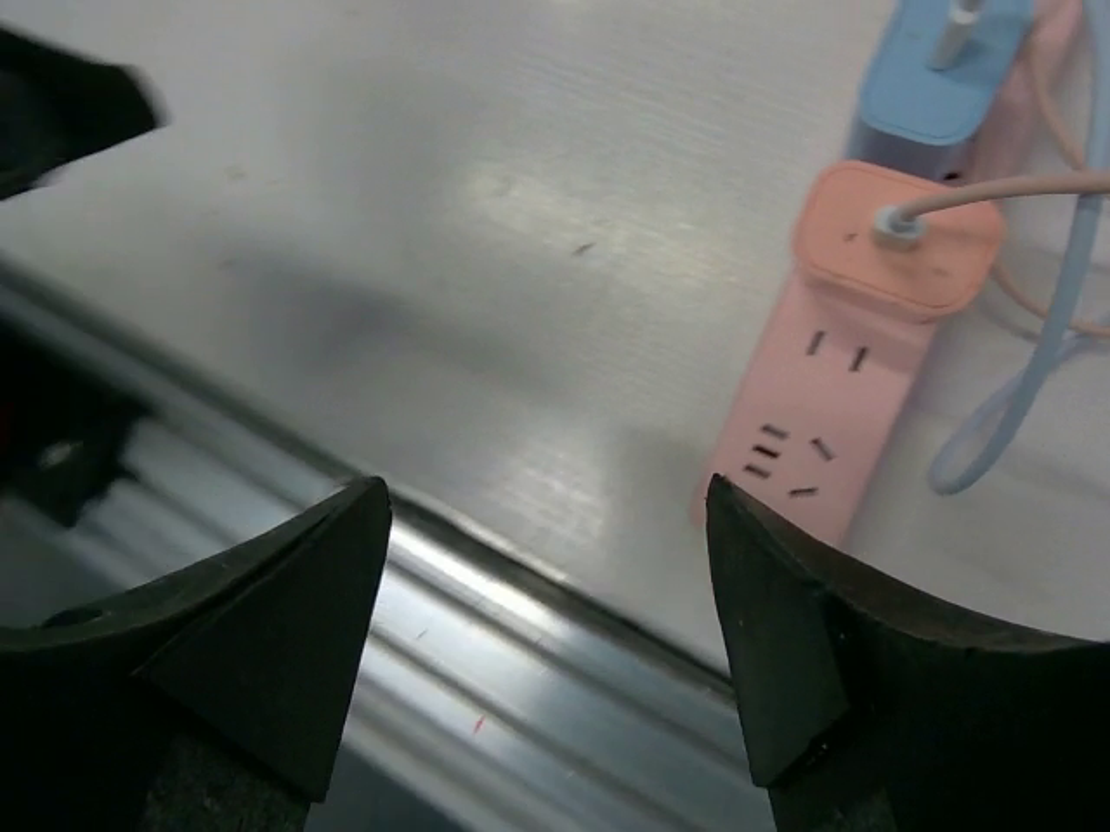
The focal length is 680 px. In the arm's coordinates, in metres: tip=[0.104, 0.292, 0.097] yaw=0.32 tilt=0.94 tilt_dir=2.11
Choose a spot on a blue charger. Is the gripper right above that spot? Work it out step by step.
Blue charger: at (920, 117)
Where the gripper would land: (633, 475)
Gap right in the image: about 0.080 m
Gap up in the image: about 0.086 m
Image right, in the arm's axes = (cos(yaw), sin(yaw)) = (cos(0.32), sin(0.32)) = (0.949, 0.315)
Image up, in the arm's axes = (-sin(yaw), cos(yaw)) = (-0.315, 0.949)
Move = gap right * image right + gap up * image up = 0.080 * (0.949, 0.315) + 0.086 * (-0.315, 0.949) = (0.049, 0.107) m
New position = tip + move = (0.104, 0.292) + (0.049, 0.107) = (0.153, 0.399) m
Distance to move = sqrt(0.049^2 + 0.107^2) = 0.118 m
Lined up (within 0.02 m)? 0.118 >= 0.02, so no
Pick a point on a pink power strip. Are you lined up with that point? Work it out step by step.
Pink power strip: at (838, 359)
Where the gripper would land: (633, 475)
Gap right in the image: about 0.066 m
Gap up in the image: about 0.036 m
Image right, in the arm's axes = (cos(yaw), sin(yaw)) = (cos(0.32), sin(0.32)) = (0.949, 0.315)
Image up, in the arm's axes = (-sin(yaw), cos(yaw)) = (-0.315, 0.949)
Move = gap right * image right + gap up * image up = 0.066 * (0.949, 0.315) + 0.036 * (-0.315, 0.949) = (0.051, 0.055) m
New position = tip + move = (0.104, 0.292) + (0.051, 0.055) = (0.155, 0.347) m
Distance to move = sqrt(0.051^2 + 0.055^2) = 0.075 m
Lined up (within 0.02 m)? 0.075 >= 0.02, so no
